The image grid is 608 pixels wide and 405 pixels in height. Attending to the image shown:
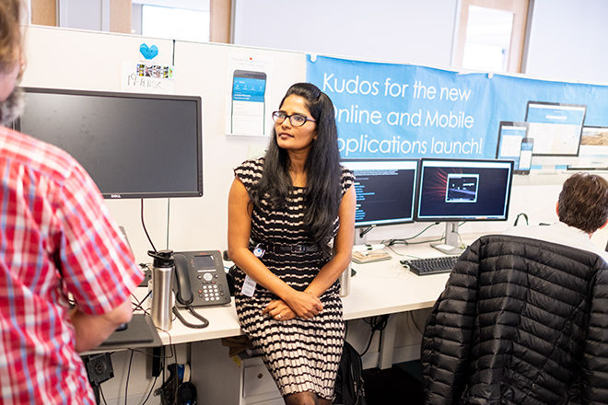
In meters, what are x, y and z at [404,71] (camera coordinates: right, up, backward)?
(0.47, 0.61, -2.50)

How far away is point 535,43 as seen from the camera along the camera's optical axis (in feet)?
14.4

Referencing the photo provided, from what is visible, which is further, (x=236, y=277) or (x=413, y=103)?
(x=413, y=103)

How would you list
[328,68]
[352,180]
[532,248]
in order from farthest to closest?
1. [328,68]
2. [352,180]
3. [532,248]

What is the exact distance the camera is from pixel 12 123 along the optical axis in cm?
149

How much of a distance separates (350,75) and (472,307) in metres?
1.19

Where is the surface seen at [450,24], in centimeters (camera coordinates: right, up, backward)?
(111, 136, -407)

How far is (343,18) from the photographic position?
371 cm

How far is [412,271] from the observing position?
87.5 inches

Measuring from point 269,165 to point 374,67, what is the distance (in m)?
0.94

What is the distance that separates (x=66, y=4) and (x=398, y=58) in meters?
2.25

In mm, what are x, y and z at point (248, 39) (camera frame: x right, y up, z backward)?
(-356, 1045, -3422)

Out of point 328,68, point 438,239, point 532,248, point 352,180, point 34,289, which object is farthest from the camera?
point 438,239

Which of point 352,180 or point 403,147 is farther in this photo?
point 403,147

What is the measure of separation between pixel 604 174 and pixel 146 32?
288 centimetres

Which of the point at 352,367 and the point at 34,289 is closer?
the point at 34,289

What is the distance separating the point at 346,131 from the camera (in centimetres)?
241

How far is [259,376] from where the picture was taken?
1798 millimetres

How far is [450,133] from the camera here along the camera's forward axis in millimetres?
2672

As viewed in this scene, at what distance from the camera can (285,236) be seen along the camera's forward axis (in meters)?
1.72

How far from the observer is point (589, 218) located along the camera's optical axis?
1692mm

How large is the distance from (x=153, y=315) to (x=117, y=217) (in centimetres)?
57

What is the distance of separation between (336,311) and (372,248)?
31.4 inches
